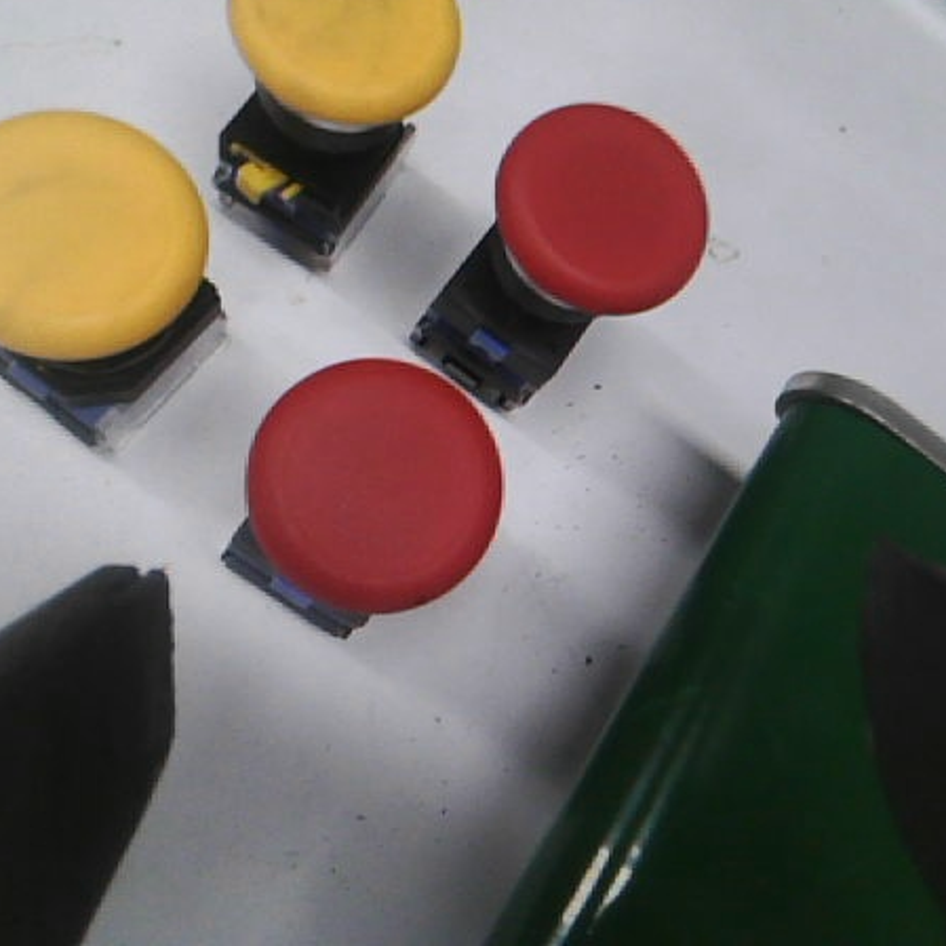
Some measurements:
Input: To carry the red button at <376, 483> over to the yellow button at <66, 230>, should the arm head toward the left side of the frame? Answer in JSON.
Output: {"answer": "yes"}
Input: If sunlight bounced off a mirror at the red button at <376, 483> and landed on the yellow button at <66, 230>, which way in the frame would the reflected light travel, right or left? Answer in JSON.
Output: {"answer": "left"}
